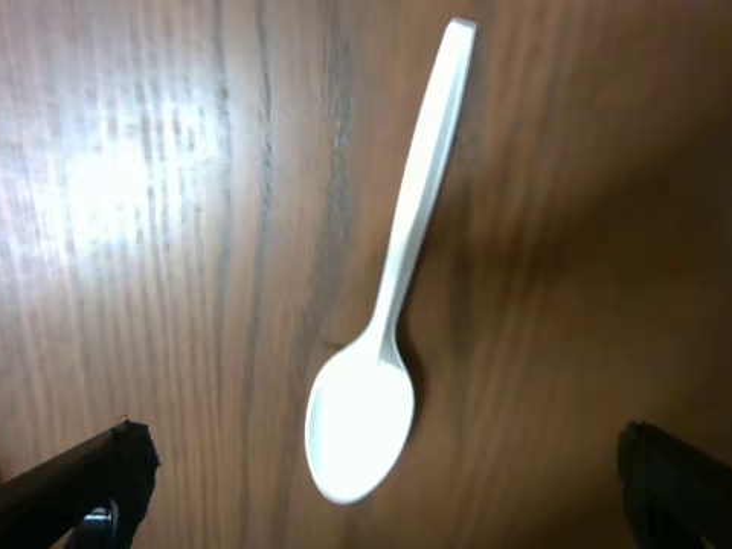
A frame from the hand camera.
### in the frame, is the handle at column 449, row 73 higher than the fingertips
yes

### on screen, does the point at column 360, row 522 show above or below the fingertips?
below

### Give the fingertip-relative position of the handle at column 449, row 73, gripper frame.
right: 1 inch, up: 2 inches and forward: 4 inches

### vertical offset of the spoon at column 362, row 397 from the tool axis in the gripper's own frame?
down: 2 inches

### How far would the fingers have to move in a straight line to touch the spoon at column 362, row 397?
around 4 inches

